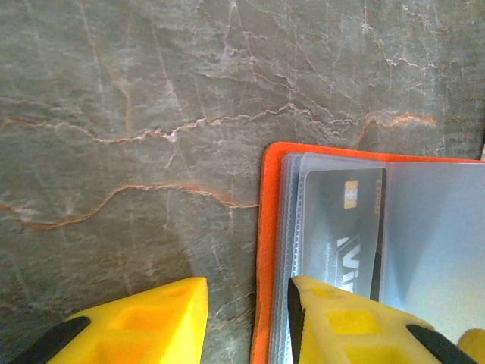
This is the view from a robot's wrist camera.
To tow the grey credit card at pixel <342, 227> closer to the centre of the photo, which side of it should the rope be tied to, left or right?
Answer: left
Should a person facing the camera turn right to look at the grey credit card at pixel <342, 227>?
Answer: no
